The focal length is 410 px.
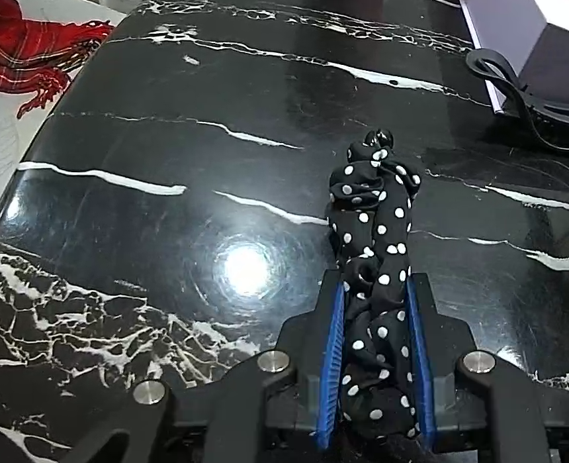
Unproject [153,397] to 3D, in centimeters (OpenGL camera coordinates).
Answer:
(-2.7, -3.3, -7.3)

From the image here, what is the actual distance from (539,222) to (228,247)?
124mm

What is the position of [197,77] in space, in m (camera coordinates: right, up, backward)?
(-0.043, 0.070, -0.179)

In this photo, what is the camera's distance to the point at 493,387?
66 millimetres

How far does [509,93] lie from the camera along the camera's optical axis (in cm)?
14.9

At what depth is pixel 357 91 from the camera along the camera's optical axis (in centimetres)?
17.5

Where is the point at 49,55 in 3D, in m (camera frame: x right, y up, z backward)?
(-0.431, 0.280, -0.581)

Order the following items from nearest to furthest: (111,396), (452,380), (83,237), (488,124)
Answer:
(452,380) < (111,396) < (83,237) < (488,124)

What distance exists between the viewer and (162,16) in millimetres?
204

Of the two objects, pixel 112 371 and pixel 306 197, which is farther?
pixel 306 197

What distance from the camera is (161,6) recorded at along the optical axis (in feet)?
0.683

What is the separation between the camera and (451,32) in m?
0.203

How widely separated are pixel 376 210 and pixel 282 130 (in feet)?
0.205

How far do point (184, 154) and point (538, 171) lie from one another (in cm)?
15.5

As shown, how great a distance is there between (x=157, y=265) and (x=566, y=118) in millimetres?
181

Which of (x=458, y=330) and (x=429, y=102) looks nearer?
(x=458, y=330)

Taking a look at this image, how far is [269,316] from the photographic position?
0.129m

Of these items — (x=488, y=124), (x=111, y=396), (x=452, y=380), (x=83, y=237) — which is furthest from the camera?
(x=488, y=124)

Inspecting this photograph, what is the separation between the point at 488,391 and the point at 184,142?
5.51 inches

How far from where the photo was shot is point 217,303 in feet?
0.428

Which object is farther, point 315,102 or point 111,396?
point 315,102

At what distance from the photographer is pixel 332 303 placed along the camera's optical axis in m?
0.103
